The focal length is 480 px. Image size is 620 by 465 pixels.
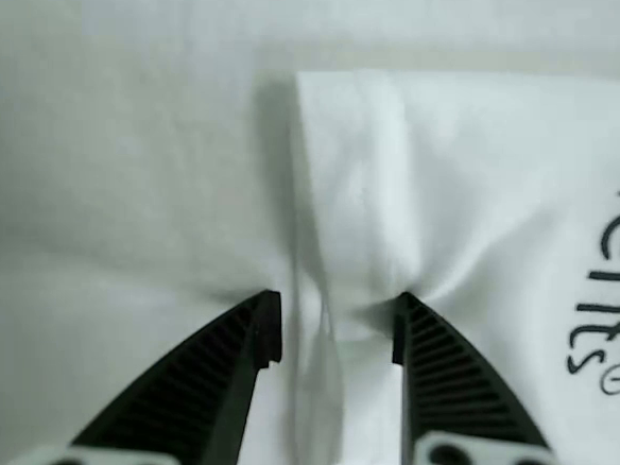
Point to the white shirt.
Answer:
(471, 197)

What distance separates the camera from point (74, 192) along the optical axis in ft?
0.402

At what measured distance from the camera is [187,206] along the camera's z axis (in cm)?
12.7

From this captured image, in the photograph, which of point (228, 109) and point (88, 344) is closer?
point (228, 109)

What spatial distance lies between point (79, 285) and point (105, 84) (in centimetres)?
5.8

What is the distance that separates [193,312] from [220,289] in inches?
0.47

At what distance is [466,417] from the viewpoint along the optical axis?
0.285 ft

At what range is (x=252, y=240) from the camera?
134 mm

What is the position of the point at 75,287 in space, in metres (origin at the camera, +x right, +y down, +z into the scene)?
(-0.067, 0.016, 0.136)

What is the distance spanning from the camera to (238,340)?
0.364 feet

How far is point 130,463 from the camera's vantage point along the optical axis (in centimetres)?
7.3

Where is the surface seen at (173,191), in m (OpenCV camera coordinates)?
(-0.036, -0.011, 0.125)

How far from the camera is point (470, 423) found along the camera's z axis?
0.280ft

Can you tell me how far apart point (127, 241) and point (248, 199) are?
35 millimetres

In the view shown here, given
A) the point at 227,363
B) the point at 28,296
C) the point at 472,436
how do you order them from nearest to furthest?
the point at 472,436 → the point at 227,363 → the point at 28,296

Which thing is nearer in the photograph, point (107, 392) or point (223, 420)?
point (223, 420)

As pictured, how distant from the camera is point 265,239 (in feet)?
0.440

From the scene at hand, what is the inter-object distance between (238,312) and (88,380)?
6.7 cm
